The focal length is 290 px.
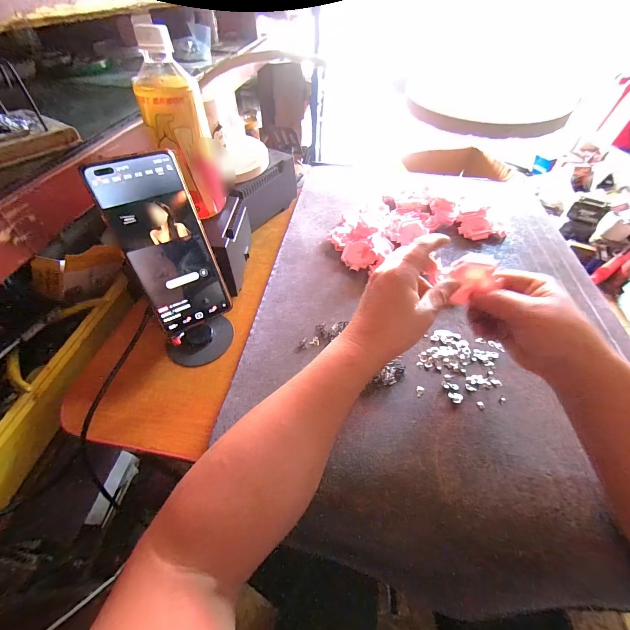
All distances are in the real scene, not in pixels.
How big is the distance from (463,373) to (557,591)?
0.192 meters

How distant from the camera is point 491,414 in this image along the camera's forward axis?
311 millimetres

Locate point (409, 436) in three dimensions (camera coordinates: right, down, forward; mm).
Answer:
(96, 122, 291)

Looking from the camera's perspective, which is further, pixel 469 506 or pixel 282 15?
pixel 282 15

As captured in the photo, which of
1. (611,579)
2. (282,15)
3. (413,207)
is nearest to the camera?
(611,579)

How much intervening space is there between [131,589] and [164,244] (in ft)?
0.860

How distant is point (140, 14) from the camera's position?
0.557 metres

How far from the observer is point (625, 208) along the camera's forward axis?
5.078 feet

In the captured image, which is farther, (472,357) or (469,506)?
(472,357)

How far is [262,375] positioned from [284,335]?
0.196ft

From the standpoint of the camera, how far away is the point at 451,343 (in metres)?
0.364

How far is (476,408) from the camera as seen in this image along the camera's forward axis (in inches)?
12.40

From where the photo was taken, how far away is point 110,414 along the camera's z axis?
298 mm

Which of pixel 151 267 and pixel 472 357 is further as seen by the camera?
pixel 472 357

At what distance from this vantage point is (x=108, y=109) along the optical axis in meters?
0.390

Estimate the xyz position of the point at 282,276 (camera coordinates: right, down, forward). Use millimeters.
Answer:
(-49, -59, 443)

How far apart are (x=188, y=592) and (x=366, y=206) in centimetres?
55.7

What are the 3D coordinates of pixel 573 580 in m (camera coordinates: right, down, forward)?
(0.217, 0.223, 0.243)

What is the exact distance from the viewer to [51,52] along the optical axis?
0.510 meters

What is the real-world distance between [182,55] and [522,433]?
0.866 m

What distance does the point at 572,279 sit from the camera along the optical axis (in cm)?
46.0

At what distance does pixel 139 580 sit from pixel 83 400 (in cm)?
21.7

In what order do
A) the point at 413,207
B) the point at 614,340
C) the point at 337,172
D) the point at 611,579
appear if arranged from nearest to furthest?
1. the point at 611,579
2. the point at 614,340
3. the point at 413,207
4. the point at 337,172
